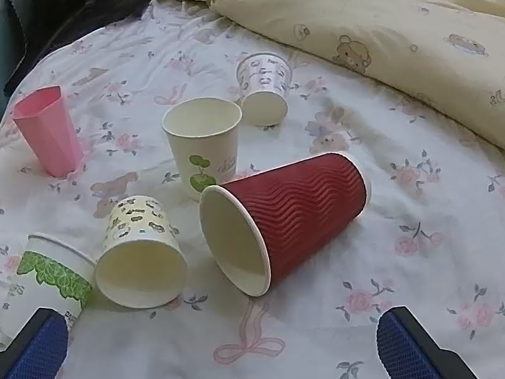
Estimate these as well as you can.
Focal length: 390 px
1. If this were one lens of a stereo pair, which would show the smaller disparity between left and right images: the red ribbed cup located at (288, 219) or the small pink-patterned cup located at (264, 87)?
The small pink-patterned cup
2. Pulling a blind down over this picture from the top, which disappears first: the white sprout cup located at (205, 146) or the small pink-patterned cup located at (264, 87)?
The small pink-patterned cup
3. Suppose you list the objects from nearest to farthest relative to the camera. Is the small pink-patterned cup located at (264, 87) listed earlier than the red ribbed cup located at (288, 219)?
No
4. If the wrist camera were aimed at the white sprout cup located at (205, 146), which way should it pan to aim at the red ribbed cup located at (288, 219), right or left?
Right
